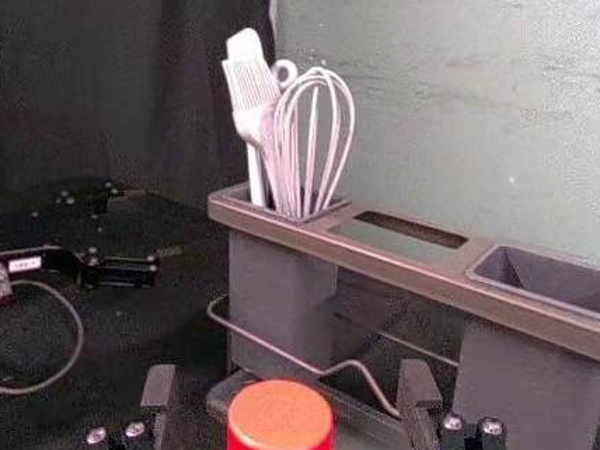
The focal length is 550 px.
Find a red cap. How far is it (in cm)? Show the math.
Pixel: (279, 436)
Edges: (226, 440), (332, 440)
Apparent span = 332 - 226 = 106 px
True span ≈ 2.8 cm
Depth = focal length × true span / apparent span = 550 × 2.8 / 106 = 14.5 cm
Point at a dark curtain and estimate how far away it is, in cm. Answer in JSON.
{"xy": [84, 9], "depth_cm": 81.9}
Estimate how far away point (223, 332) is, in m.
0.49
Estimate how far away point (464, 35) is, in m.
0.77
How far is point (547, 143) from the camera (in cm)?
73.1
